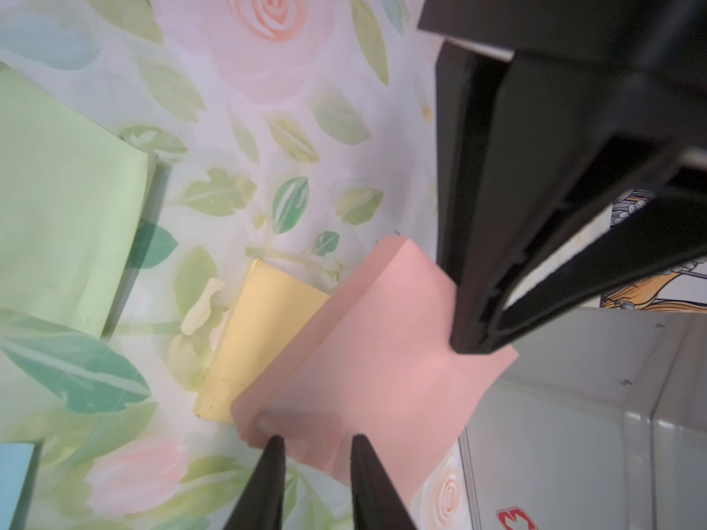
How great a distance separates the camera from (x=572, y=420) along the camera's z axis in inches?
8.05

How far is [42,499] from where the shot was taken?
3.91 inches

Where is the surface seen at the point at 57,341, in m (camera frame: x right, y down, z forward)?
(-0.120, 0.029, 0.105)

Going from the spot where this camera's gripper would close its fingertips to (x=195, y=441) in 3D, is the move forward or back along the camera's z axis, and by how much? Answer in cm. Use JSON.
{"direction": "forward", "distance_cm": 4.3}

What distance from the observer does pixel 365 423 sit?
0.100m

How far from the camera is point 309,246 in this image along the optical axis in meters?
0.181

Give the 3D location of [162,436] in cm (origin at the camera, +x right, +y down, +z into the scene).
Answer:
(-9.0, 7.5, 12.7)

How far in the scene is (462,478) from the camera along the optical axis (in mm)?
280

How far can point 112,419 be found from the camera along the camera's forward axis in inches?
4.53

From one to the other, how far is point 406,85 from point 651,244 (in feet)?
0.687

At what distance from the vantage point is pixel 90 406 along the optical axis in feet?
0.362

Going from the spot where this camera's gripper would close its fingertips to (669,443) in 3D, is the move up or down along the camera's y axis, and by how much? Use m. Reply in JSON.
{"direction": "down", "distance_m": 0.032}

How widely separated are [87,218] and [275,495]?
125 millimetres

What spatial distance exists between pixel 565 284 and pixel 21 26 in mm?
207

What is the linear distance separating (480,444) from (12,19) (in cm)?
37.0

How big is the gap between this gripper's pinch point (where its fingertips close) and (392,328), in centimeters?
4.2

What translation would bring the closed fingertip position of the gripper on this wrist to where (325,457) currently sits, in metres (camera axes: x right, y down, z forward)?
(0.001, 0.006, 0.004)

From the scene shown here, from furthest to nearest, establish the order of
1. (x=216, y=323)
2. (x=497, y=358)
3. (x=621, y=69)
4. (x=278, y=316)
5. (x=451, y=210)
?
1. (x=278, y=316)
2. (x=216, y=323)
3. (x=497, y=358)
4. (x=451, y=210)
5. (x=621, y=69)

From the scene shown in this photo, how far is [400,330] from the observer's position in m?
0.094

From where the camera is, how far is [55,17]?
110 millimetres

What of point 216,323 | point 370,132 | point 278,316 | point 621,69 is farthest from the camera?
point 370,132

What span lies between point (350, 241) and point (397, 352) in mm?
114

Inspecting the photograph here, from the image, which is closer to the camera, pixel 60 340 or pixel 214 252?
pixel 60 340

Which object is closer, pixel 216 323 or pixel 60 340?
pixel 60 340

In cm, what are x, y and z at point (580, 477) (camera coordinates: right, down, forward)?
(14.7, 13.1, 20.9)

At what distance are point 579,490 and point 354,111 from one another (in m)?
0.281

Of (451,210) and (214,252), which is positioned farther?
(214,252)
